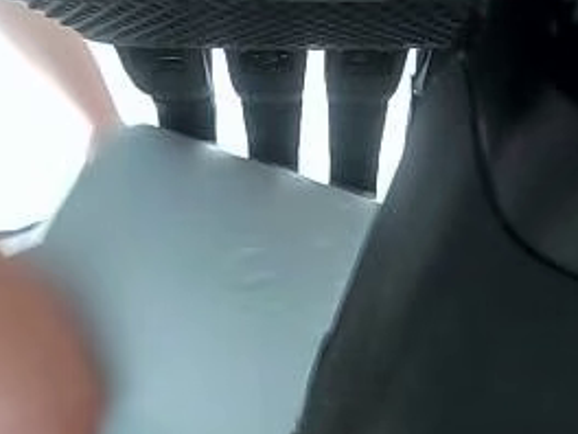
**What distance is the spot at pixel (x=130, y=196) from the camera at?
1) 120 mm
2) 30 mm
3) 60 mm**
1

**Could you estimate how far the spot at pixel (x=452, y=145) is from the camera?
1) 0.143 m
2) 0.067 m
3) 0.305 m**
2

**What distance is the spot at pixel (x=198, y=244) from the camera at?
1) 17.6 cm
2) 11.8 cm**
2

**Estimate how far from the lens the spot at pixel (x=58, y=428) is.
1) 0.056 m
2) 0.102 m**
2

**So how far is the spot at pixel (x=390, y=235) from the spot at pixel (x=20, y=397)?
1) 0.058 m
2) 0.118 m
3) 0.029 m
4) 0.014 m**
1

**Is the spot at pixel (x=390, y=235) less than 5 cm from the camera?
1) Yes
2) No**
2

